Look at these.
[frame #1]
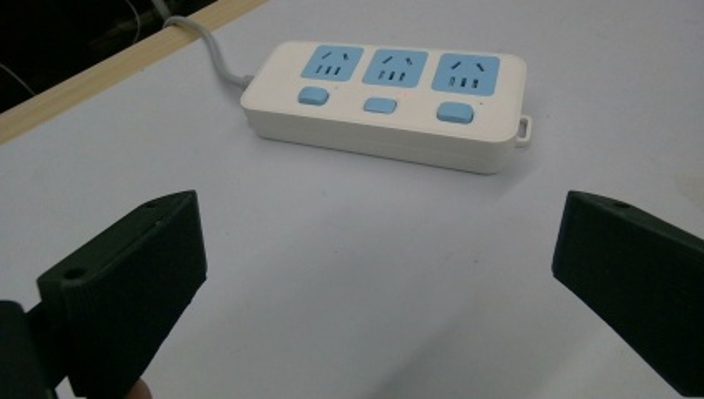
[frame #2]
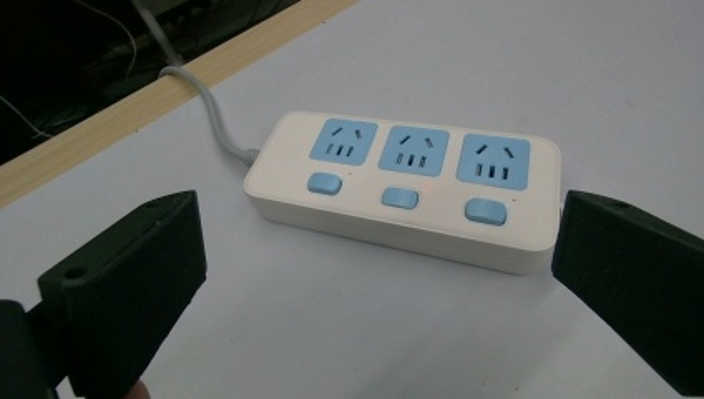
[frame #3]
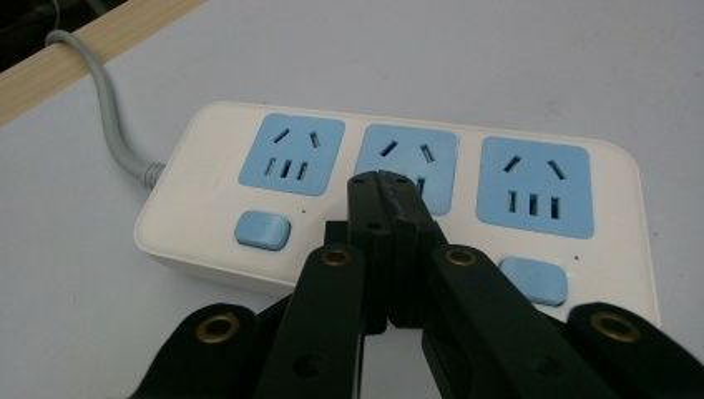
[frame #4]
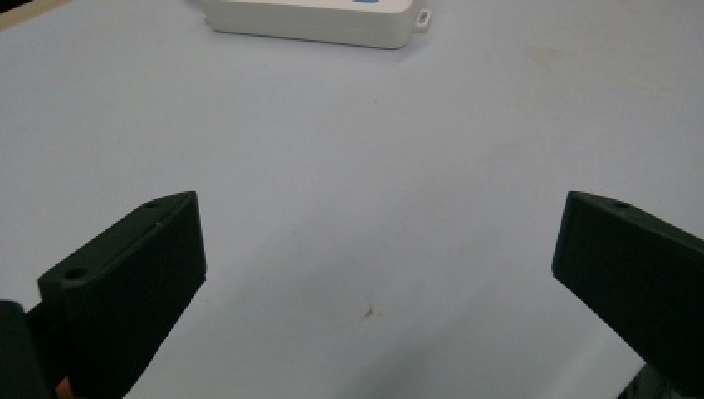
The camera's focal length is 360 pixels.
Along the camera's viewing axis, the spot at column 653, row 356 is 7 centimetres out.
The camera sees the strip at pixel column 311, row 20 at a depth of 25 centimetres.
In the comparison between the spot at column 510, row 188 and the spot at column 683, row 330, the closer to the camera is the spot at column 683, row 330.
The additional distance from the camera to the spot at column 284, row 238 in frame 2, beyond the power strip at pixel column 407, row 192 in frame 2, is 3 centimetres.
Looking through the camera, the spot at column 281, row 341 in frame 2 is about 18 centimetres away.
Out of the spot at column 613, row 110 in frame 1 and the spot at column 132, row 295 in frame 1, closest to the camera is the spot at column 132, row 295 in frame 1.
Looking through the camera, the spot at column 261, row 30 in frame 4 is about 27 centimetres away.
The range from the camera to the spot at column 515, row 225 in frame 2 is 17 centimetres.
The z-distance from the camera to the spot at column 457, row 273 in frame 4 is 17 centimetres.
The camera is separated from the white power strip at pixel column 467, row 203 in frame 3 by 12 centimetres.
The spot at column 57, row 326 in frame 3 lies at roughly 14 centimetres from the camera.
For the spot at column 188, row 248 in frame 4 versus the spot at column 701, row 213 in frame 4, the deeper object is the spot at column 701, row 213 in frame 4.
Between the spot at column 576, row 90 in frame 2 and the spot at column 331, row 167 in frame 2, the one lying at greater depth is the spot at column 576, row 90 in frame 2.
